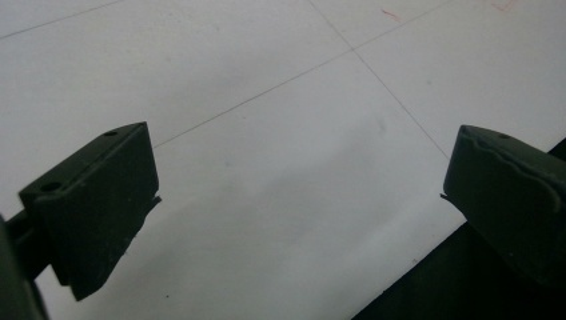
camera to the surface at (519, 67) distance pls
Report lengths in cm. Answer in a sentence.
The distance from the camera to the surface at (519, 67) is 18 cm.
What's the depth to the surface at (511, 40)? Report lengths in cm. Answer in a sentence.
Relative to the camera, the surface at (511, 40) sits at a depth of 19 cm.
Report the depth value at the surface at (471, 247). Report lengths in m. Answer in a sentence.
The surface at (471, 247) is at a depth of 0.13 m.
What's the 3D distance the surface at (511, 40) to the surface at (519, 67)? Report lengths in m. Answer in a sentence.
In the real scene, the surface at (511, 40) and the surface at (519, 67) are separated by 0.02 m, point to point.
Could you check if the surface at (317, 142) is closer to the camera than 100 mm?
No.
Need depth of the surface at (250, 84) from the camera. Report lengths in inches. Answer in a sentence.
The surface at (250, 84) appears at a camera distance of 6 in.
